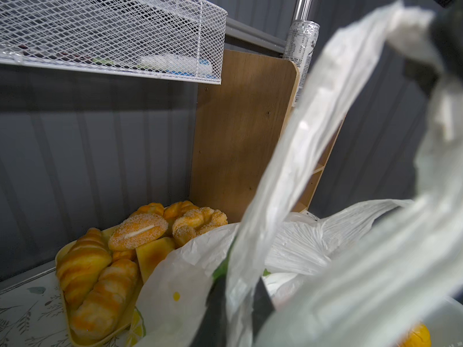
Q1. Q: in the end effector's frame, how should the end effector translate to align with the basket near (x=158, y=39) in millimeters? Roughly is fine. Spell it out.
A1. One hundred seventeen millimetres to the left / one hundred twenty-six millimetres up

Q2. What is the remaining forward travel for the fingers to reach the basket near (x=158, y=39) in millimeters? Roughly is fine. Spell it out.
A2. Two hundred eighty-nine millimetres

